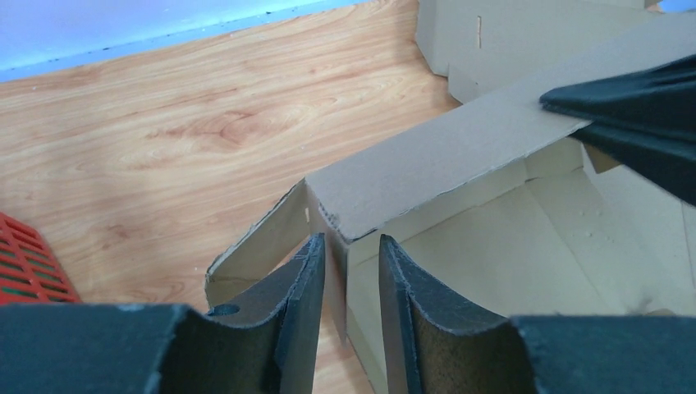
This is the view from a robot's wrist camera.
| the box at [549, 237] side-to-side offset | Right: 23 centimetres. |
| the red basket at [34, 282] left-right relation to gripper | Left. |
| range to the box at [549, 237] | 41 centimetres. |
